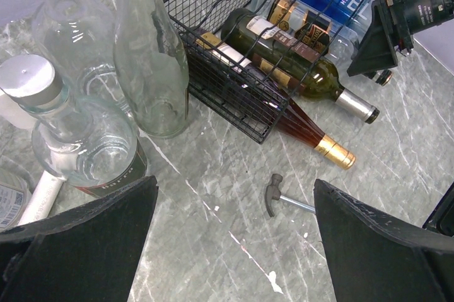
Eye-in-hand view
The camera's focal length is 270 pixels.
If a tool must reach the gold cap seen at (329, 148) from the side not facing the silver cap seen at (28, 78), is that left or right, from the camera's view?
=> right
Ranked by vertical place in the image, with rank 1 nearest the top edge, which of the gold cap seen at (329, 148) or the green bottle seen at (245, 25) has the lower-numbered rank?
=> the green bottle
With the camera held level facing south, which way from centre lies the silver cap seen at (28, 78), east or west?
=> east
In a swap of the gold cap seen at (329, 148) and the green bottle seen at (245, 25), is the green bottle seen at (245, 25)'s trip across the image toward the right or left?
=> right
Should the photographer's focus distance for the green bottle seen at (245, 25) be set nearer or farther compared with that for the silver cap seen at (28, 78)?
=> farther
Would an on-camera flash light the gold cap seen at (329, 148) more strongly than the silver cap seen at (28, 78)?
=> no
